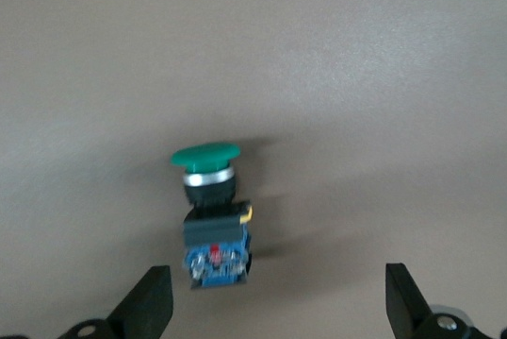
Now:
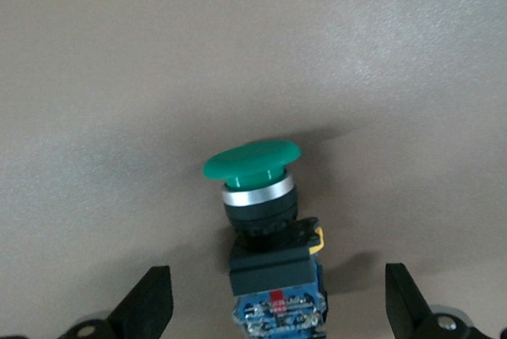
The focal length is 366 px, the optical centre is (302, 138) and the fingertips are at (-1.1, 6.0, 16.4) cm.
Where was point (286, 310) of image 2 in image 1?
[220, 261]
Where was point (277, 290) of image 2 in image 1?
[215, 245]
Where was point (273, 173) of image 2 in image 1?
[220, 164]
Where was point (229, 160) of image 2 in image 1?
[190, 153]
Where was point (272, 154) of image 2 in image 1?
[221, 151]
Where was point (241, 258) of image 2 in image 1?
[192, 221]
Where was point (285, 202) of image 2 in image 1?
[226, 185]
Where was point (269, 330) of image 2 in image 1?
[208, 275]
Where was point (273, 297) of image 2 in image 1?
[212, 251]
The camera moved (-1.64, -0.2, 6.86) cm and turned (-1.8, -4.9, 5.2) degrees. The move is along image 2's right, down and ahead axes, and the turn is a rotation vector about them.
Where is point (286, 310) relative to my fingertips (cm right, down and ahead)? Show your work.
Match in image 1: (220, 261)
Lens distortion: small
Without the rotation = (220, 261) rotated by (1.8, 4.9, -5.2) degrees = (264, 252)
Parallax in y = 252 - 310 = -58 px
Pixels from centre = 252 - 138 = 114 px
Depth = (focal length * move down - pixels from centre * move ahead) / parallax = (366 * (-0.2) - 114 * 6.86) / (-58) = (-73.2 - 782.04) / (-58) = -855.24 / (-58) = 14.7 cm
Right of the camera = (x - centre x) * depth / focal length = (286 - 302) * 14.7 / 366 = -0.6 cm
Down from the camera = (y - centre y) * depth / focal length = (310 - 138) * 14.7 / 366 = 6.9 cm
Offset = (right, down, depth) - fingertips = (-0.6, 6.9, 14.7) - (-1.1, 6.0, 16.4) = (0.5, 0.9, -1.7) cm
Would closing now pinch that exact spot? yes
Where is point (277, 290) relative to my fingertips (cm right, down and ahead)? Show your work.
Match in image 1: (215, 245)
Lens distortion: small
Without the rotation = (215, 245) rotated by (1.8, 4.9, -5.2) degrees = (257, 237)
Parallax in y = 237 - 290 = -53 px
Pixels from centre = 237 - 138 = 99 px
Depth = (focal length * move down - pixels from centre * move ahead) / parallax = (366 * (-0.2) - 99 * 6.86) / (-53) = (-73.2 - 679.14) / (-53) = -752.34 / (-53) = 14.2 cm
Right of the camera = (x - centre x) * depth / focal length = (277 - 302) * 14.2 / 366 = -1.0 cm
Down from the camera = (y - centre y) * depth / focal length = (290 - 138) * 14.2 / 366 = 5.9 cm
Offset = (right, down, depth) - fingertips = (-1.0, 5.9, 14.2) - (-1.1, 6.0, 16.4) = (0.1, -0.1, -2.2) cm
Would closing now pinch that exact spot? yes
